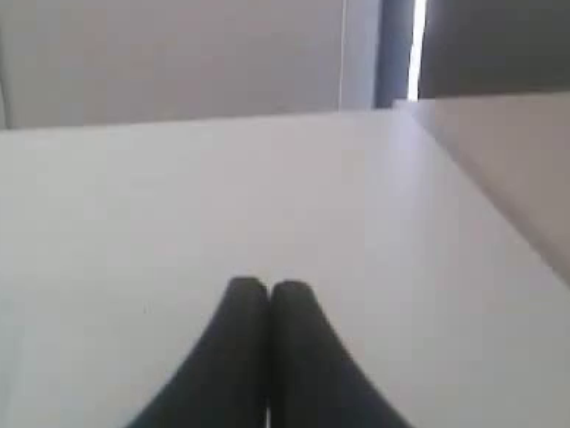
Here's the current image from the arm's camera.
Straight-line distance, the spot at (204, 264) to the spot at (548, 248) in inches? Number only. 9.2
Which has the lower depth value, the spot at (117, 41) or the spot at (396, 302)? spot at (396, 302)
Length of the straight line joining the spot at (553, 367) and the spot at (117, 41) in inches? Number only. 27.8
